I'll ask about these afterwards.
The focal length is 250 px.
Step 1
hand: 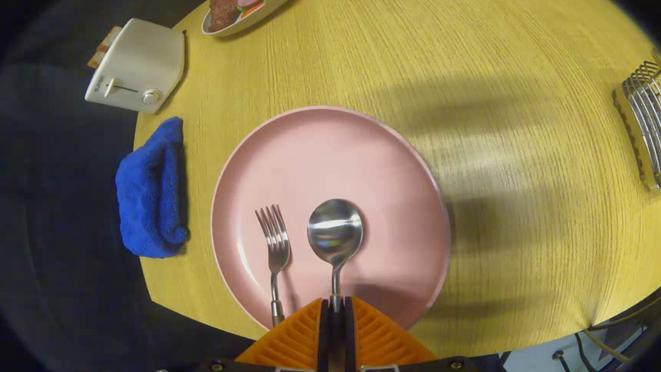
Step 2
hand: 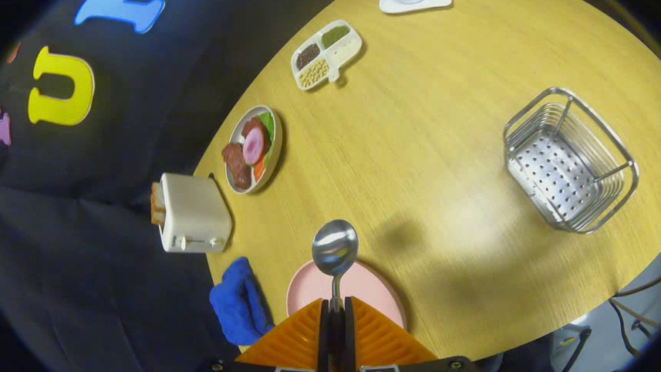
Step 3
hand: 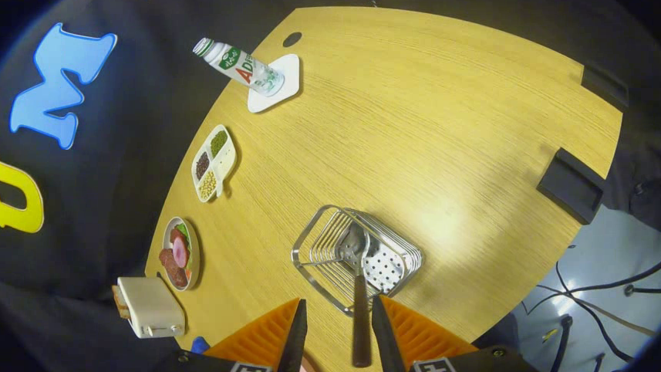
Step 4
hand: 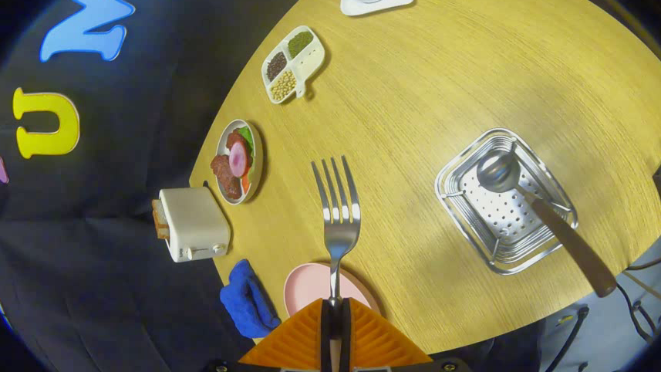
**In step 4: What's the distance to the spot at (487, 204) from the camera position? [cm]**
Somewhere near 23.2 cm.

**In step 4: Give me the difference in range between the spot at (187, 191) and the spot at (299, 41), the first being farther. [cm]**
About 19.4 cm further away.

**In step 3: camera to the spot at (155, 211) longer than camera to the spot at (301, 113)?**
Yes.

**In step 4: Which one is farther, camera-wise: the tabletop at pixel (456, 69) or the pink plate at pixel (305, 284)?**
That would be the pink plate.

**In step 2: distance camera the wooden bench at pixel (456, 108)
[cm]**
I'd estimate 26.9 cm.

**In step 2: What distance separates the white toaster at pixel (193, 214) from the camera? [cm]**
About 47.3 cm.

